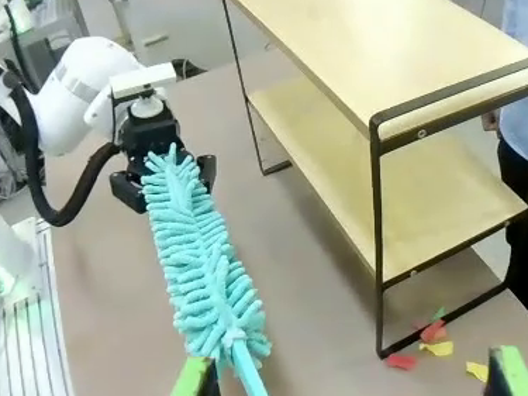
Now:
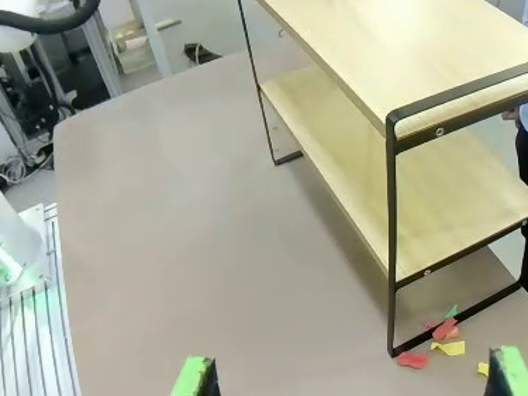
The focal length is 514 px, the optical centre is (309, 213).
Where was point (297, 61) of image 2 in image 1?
[284, 73]
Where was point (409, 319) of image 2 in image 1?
[397, 320]
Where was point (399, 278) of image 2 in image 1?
[386, 278]
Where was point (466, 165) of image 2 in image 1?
[450, 169]
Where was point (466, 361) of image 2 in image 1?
[454, 361]
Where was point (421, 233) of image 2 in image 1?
[407, 235]
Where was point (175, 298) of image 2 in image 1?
[167, 305]
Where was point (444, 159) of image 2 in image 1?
[428, 164]
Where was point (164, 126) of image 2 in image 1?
hidden
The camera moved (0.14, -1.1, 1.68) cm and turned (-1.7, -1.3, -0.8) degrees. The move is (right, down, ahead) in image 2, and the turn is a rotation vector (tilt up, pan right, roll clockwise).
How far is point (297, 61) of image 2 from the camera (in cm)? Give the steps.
Match in image 1: (284, 73)
Lens distortion: small
Without the rotation = (284, 73) rotated by (1.7, 1.3, 0.8) degrees = (298, 56)
Disparity in y = 56 − 61 = -5 px, too small to triangulate
Depth by eye ≈ 107.5 cm
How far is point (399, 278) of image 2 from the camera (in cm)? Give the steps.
Match in image 1: (386, 278)
Lens distortion: small
Without the rotation = (386, 278) rotated by (1.7, 1.3, 0.8) degrees = (397, 264)
Disparity in y = 264 − 278 = -14 px
Pixels from centre = 264 − 213 = 51 px
Depth = (focal length × move down − pixels from centre × move ahead) / disparity = (514 × (-1.1) − 51 × 1.68) / (-14) = (-565.4 − 85.68) / (-14) = -651.08 / (-14) = 46.5 cm
